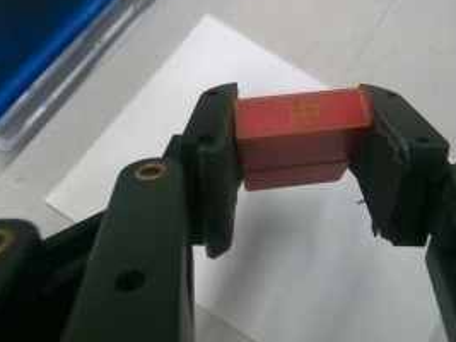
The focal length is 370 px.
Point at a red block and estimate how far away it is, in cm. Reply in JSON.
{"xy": [303, 130], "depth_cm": 7.8}
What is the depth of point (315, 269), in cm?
14.1
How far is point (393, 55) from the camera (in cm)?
17.9
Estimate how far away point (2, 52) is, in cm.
14.0
